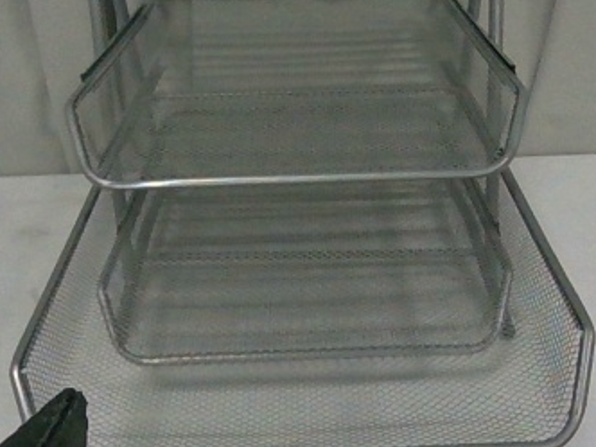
**Any idea how far the rack at (295, 180) is from the spot at (573, 383)?**
174 millimeters

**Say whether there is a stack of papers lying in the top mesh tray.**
No, there are no papers in the top tray.

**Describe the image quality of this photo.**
The photo is a bit soft and grainy, with dull, muted lighting.

**Given 500 millimeters, is the rack at (295, 180) nearer the camera than that? Write 1 for yes and 0 for no.**
1

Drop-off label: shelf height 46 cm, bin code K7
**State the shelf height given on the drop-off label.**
The shelf height on the label is 46 cm.

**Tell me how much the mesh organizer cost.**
Can't tell from the photo.

**I want to know how far the spot at (411, 345) is from the camera.**
494 millimeters

